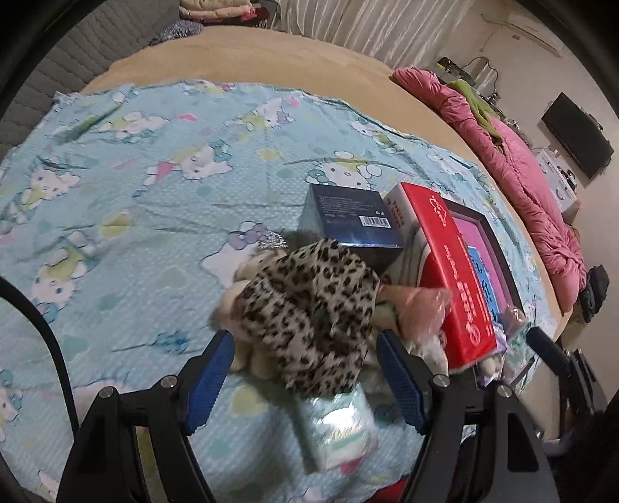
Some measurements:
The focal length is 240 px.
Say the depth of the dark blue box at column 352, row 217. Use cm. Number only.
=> 19.5
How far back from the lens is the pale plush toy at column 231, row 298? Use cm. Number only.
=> 16.3
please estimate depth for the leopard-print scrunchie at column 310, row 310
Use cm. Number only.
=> 14.4
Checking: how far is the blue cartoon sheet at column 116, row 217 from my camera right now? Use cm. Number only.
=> 18.3
